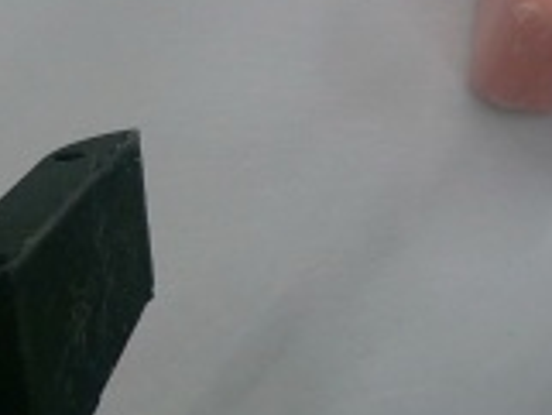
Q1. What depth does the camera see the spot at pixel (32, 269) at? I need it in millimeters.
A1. About 77 millimetres

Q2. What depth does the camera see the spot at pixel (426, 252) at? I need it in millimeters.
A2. About 176 millimetres

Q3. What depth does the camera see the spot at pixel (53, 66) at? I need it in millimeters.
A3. About 192 millimetres

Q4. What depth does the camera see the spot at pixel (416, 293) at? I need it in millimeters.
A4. About 174 millimetres

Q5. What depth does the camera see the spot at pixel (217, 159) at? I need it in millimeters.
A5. About 184 millimetres

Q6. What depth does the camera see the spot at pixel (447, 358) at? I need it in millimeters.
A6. About 170 millimetres

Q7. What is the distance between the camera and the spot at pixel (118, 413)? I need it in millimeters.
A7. About 171 millimetres

